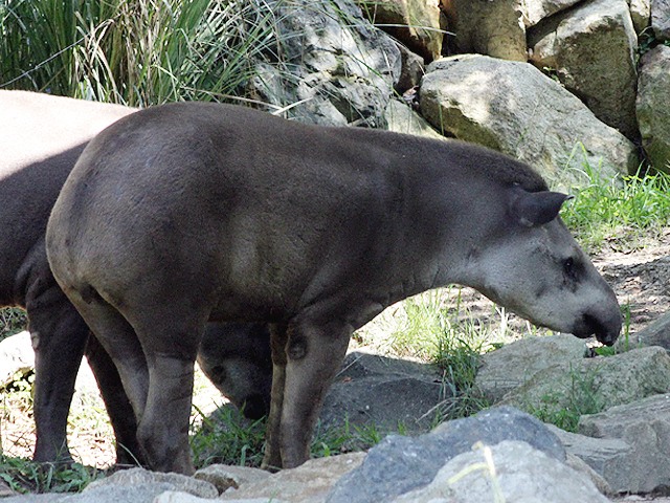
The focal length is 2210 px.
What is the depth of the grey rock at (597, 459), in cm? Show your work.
Endpoints: (545, 424), (619, 490)
Real span ≈ 38.6 cm
Span in the image = √((619 − 545)² + (490 − 424)²) = 99 px
Distance from the camera = focal length × real span ÷ span in the image = 2210 × 38.6 ÷ 99 = 861.7 cm
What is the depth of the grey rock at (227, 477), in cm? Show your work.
Endpoints: (193, 476), (271, 473)
Real span ≈ 29.6 cm
Span in the image = √((271 − 193)² + (476 − 473)²) = 78 px
Distance from the camera = focal length × real span ÷ span in the image = 2210 × 29.6 ÷ 78 = 838.7 cm
